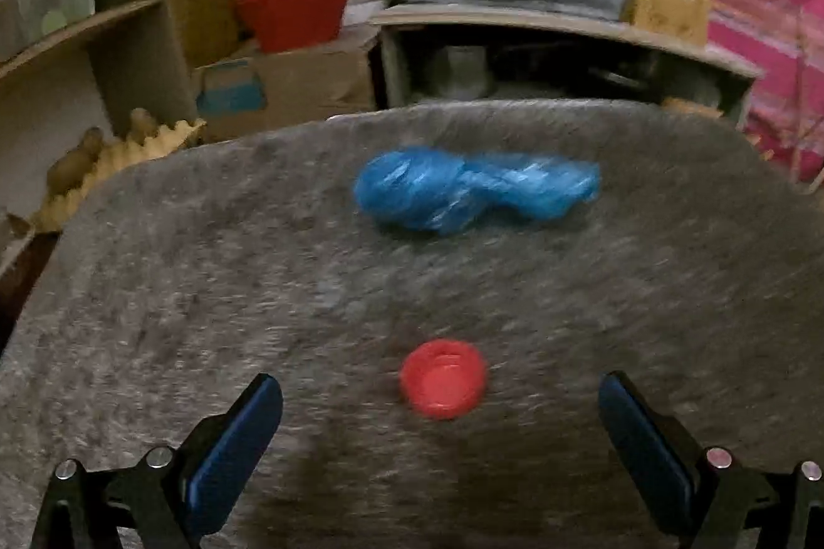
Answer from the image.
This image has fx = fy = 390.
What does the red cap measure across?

3.2 cm

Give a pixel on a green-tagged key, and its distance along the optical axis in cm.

not visible

